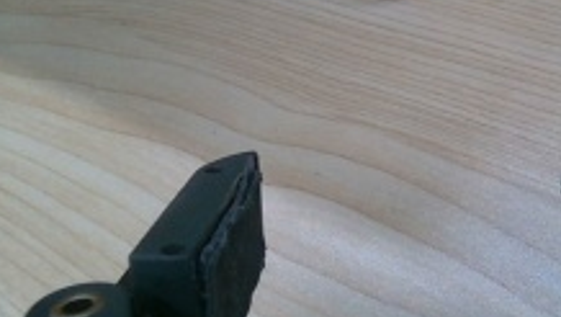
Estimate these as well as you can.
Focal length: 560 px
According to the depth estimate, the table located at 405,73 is 0.169 m from the camera.
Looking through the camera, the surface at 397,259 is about 0.134 m away.
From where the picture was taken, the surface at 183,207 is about 0.079 m away.
